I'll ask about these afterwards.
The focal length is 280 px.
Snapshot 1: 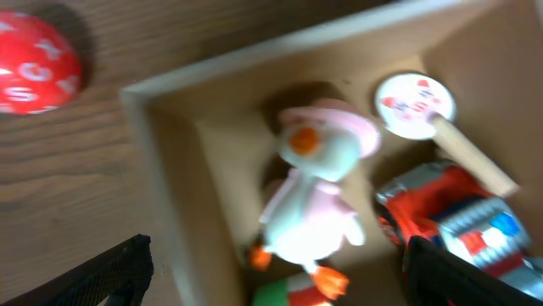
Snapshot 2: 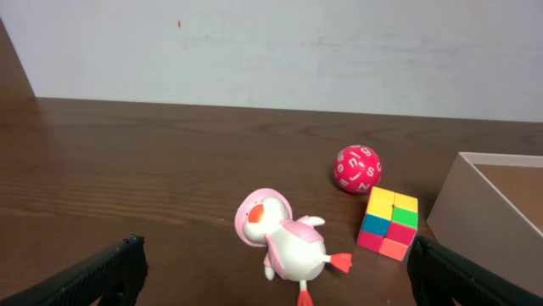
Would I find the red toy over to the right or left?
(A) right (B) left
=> (A)
